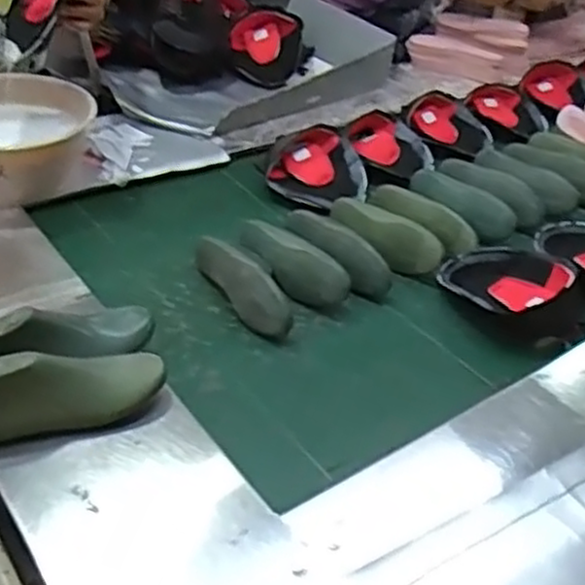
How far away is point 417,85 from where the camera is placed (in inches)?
79.08

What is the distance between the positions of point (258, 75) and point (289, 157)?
468 mm

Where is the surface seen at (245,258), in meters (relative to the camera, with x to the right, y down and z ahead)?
(-0.075, -0.053, 1.188)

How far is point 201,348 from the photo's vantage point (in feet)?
3.544

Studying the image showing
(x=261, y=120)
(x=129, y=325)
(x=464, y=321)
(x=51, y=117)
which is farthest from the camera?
(x=261, y=120)

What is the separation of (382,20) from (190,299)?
3.886 ft

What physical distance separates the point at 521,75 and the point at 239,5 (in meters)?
0.785

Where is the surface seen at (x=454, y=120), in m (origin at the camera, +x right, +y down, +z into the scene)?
(0.377, -0.399, 1.732)

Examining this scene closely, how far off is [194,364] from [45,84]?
67.4 centimetres

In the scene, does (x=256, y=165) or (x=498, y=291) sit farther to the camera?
(x=256, y=165)

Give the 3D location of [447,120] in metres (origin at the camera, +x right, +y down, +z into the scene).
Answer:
(0.362, -0.402, 1.736)

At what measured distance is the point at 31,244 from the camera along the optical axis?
123.4 centimetres

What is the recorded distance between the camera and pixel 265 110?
5.382 ft

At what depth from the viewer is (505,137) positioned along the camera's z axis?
5.575 ft

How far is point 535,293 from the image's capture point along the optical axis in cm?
122.4

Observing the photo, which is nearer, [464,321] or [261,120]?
[464,321]

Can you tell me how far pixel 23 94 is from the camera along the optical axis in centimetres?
137.7

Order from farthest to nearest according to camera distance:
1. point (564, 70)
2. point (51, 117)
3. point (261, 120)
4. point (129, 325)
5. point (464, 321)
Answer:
point (564, 70) > point (261, 120) > point (51, 117) > point (464, 321) > point (129, 325)

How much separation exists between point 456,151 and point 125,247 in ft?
2.531

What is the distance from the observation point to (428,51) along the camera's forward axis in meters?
2.092

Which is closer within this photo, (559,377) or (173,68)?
(559,377)

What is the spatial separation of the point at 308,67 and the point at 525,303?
1.011 m

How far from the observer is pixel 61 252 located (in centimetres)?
123.6
